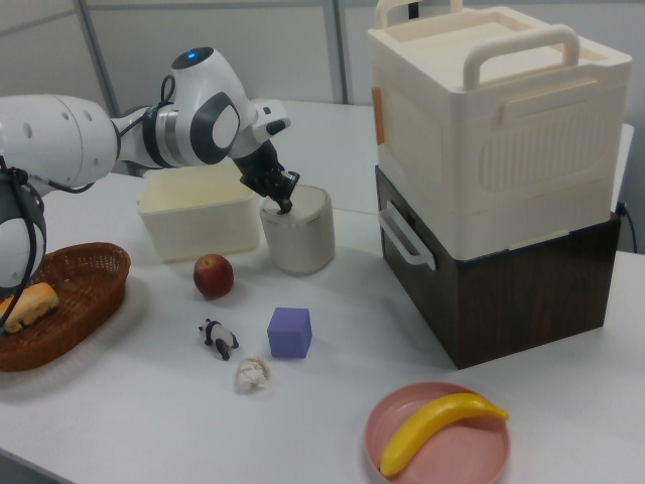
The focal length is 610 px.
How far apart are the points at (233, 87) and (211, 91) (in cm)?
4.8
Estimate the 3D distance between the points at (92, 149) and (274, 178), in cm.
43.4
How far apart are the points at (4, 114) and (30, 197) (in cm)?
8.9
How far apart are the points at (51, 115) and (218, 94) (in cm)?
30.4
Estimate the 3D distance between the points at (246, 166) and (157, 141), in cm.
18.3
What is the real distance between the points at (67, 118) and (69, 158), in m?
0.044
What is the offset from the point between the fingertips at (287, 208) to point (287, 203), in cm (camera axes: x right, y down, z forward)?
0.1, -0.8, -2.6
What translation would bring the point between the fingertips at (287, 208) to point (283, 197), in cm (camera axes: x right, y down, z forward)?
-0.4, -1.8, -5.2
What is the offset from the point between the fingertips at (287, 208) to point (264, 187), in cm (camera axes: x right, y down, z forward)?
-3.9, -3.5, -6.1
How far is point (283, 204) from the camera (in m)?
1.154
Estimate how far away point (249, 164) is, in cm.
104.3
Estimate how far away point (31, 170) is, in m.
0.639
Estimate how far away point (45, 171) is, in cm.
65.5
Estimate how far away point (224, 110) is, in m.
0.906
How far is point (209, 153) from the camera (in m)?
0.899
